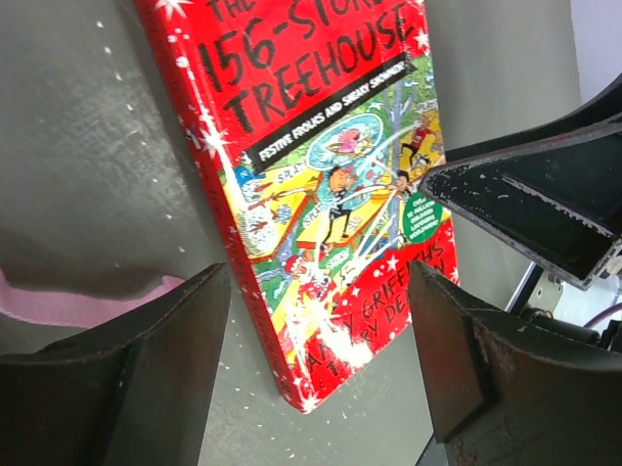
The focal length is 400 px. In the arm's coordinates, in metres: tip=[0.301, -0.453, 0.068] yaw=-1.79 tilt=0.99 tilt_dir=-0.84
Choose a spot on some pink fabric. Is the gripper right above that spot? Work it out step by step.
Pink fabric: pixel (31, 307)
Spot straight below the gripper: (272, 260)
Gap right in the image ≈ -0.085 m
Gap up in the image ≈ -0.007 m
Image right, in the arm's axes = (cos(yaw), sin(yaw)) = (cos(-1.79), sin(-1.79)) = (-0.217, -0.976)
Image up, in the arm's axes = (-sin(yaw), cos(yaw)) = (0.976, -0.217)
Move = gap right * image right + gap up * image up = -0.085 * (-0.217, -0.976) + (-0.007) * (0.976, -0.217) = (0.012, 0.084) m
Target = tip + move = (0.301, -0.453) + (0.012, 0.084) = (0.313, -0.369) m
Distance to move = sqrt(0.012^2 + 0.084^2) = 0.085 m
Lined up (within 0.02 m)? 0.085 >= 0.02, so no
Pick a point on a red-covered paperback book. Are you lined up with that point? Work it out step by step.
Red-covered paperback book: pixel (300, 77)
Spot straight below the gripper: (272, 260)
Gap right in the image ≈ 0.012 m
Gap up in the image ≈ 0.076 m
Image right, in the arm's axes = (cos(yaw), sin(yaw)) = (cos(-1.79), sin(-1.79)) = (-0.217, -0.976)
Image up, in the arm's axes = (-sin(yaw), cos(yaw)) = (0.976, -0.217)
Move = gap right * image right + gap up * image up = 0.012 * (-0.217, -0.976) + 0.076 * (0.976, -0.217) = (0.072, -0.028) m
Target = tip + move = (0.301, -0.453) + (0.072, -0.028) = (0.373, -0.481) m
Distance to move = sqrt(0.072^2 + (-0.028)^2) = 0.077 m
Lined up (within 0.02 m)? 0.077 >= 0.02, so no
